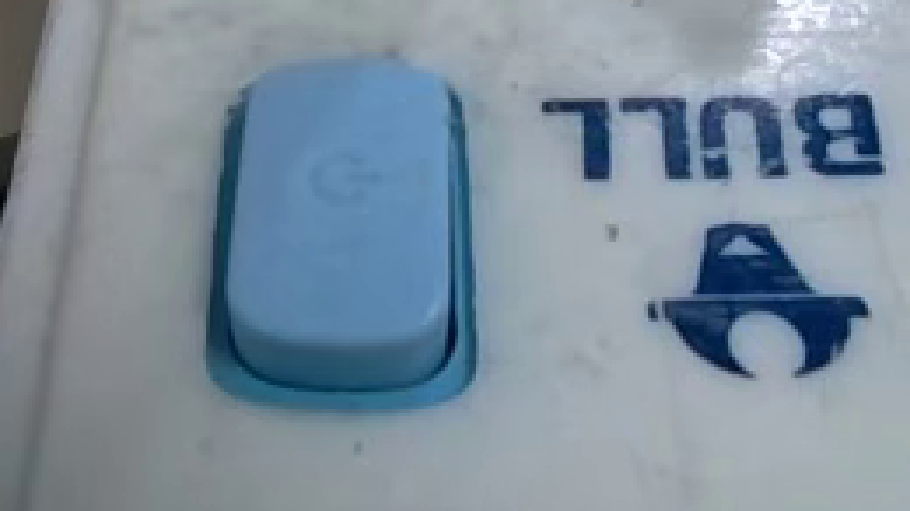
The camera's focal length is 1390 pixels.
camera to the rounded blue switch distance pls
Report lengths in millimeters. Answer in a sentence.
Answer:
I'd estimate 67 mm.
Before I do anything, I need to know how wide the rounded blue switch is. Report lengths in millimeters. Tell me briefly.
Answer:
roughly 11 mm
